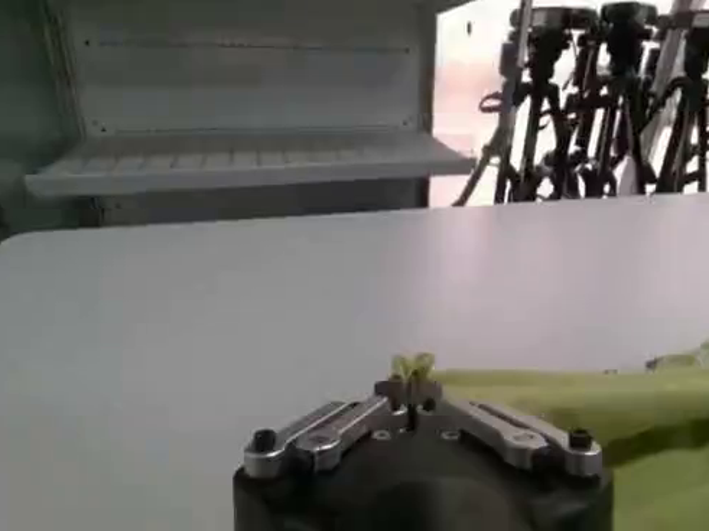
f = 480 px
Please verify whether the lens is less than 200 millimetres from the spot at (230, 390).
no

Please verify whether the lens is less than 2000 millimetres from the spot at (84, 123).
yes

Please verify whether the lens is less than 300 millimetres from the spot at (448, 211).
no

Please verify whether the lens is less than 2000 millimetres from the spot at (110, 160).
yes

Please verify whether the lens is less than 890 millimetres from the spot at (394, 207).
no

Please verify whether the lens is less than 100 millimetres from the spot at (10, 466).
no

